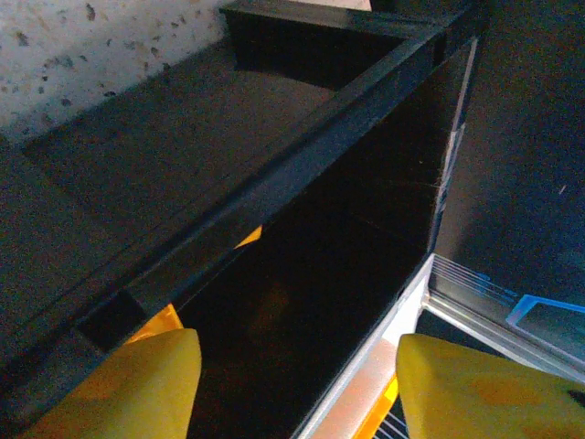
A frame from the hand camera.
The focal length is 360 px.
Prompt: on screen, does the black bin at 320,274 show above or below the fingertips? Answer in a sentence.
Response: In the photo, the black bin at 320,274 is above the fingertips.

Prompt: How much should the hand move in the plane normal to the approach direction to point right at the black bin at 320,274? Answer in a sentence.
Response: The gripper should go 1.1cm right and 3.1cm down.

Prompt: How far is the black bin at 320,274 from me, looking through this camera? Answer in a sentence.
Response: It's 17.5cm away.

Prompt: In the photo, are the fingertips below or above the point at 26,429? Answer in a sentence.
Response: The fingertips appear above the point at 26,429 in the photo.

